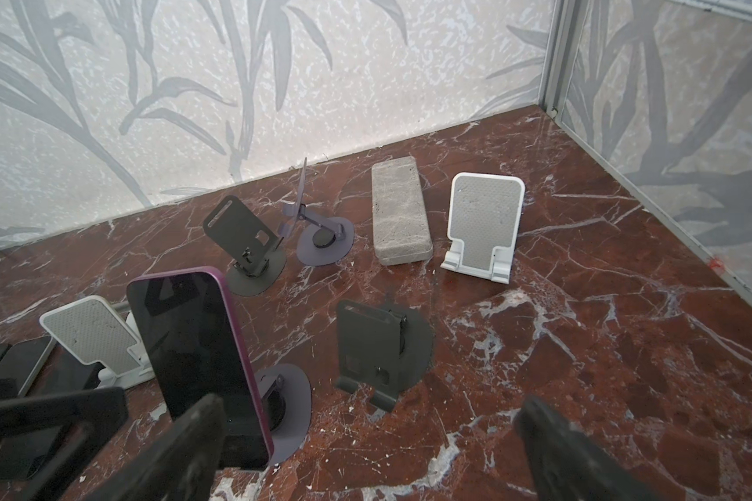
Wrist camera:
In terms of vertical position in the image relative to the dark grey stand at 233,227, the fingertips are further down.
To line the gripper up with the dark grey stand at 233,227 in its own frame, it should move 16 cm to the left and 6 cm down.
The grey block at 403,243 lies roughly 25 cm from the fingertips.
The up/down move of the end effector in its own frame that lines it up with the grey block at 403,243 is 7 cm down.
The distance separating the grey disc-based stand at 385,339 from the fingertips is 14 cm.
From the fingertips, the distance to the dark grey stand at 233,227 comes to 31 cm.
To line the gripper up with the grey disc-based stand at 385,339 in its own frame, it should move 1 cm to the right and 8 cm down.
